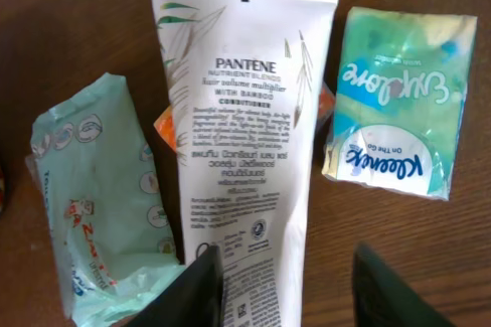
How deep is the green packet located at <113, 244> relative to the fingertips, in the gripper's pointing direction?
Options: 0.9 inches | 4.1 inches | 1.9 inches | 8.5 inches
1.9 inches
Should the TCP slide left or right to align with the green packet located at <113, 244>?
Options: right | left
left
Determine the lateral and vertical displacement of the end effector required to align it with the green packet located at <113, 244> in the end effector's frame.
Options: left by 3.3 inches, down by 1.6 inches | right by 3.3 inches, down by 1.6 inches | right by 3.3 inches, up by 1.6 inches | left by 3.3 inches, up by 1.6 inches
left by 3.3 inches, down by 1.6 inches
